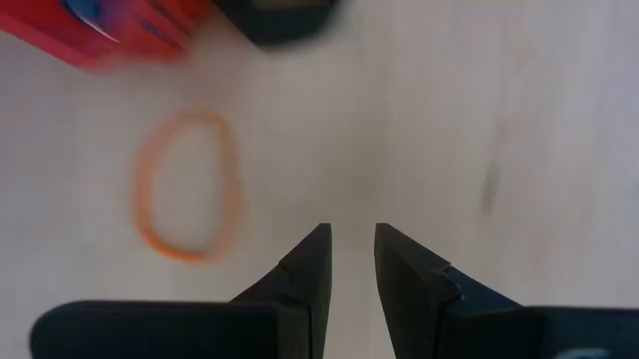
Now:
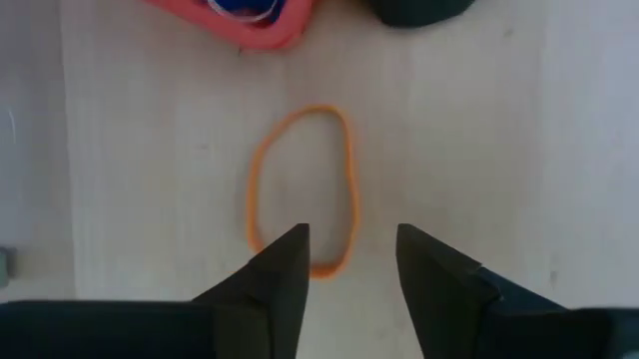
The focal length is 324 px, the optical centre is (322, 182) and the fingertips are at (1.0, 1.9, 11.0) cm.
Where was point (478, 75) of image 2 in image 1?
[335, 88]
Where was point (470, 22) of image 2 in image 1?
[327, 41]
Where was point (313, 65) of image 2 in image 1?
[195, 77]
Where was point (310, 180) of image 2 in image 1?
[195, 180]
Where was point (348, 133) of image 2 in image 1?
[229, 137]
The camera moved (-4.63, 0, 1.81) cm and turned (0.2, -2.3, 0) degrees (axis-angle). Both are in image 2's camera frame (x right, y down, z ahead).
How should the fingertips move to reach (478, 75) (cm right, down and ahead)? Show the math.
Same point in image 1: (335, 88)
Lens distortion: small
Without the rotation = (335, 88) rotated by (-0.2, 2.3, 0) degrees = (348, 89)
Parallax in x = 348 − 478 = -130 px
Pixels from centre = 348 − 322 = 26 px
Depth = (focal length × move right − pixels from centre × move ahead) ÷ parallax = (324 × (-4.63) − 26 × 1.81) ÷ (-130) = (-1500.12 − 47.06) ÷ (-130) = -1547.18 ÷ (-130) = 11.9 cm
Right of the camera = (x − centre x) × depth ÷ focal length = (478 − 322) × 11.9 ÷ 324 = 5.7 cm
Down from the camera = (y − centre y) × depth ÷ focal length = (75 − 182) × 11.9 ÷ 324 = -3.9 cm
Offset = (right, down, depth) − fingertips = (5.7, -3.9, 11.9) − (1.0, 1.9, 11.0) = (4.7, -5.8, 0.9) cm
Between the fingers? no
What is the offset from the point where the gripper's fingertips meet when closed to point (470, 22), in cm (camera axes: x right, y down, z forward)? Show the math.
Same point in image 1: (327, 41)
Lens distortion: small
Without the rotation = (327, 41) rotated by (-0.2, 2.3, 0) degrees = (340, 42)
Parallax in x = 340 − 470 = -130 px
Pixels from centre = 340 − 322 = 18 px
Depth = (focal length × move right − pixels from centre × move ahead) ÷ parallax = (324 × (-4.63) − 18 × 1.81) ÷ (-130) = (-1500.12 − 32.58) ÷ (-130) = -1532.7 ÷ (-130) = 11.8 cm
Right of the camera = (x − centre x) × depth ÷ focal length = (470 − 322) × 11.8 ÷ 324 = 5.4 cm
Down from the camera = (y − centre y) × depth ÷ focal length = (22 − 182) × 11.8 ÷ 324 = -5.8 cm
Offset = (right, down, depth) − fingertips = (5.4, -5.8, 11.8) − (1.0, 1.9, 11.0) = (4.4, -7.7, 0.8) cm
Between the fingers? no
